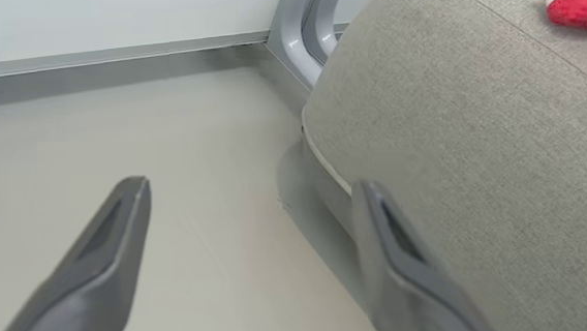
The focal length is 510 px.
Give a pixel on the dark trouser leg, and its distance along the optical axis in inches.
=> I don't see the dark trouser leg anywhere in the frame.
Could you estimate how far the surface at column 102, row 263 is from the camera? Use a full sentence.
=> By my estimate, the surface at column 102, row 263 is 3.0 in from the camera.
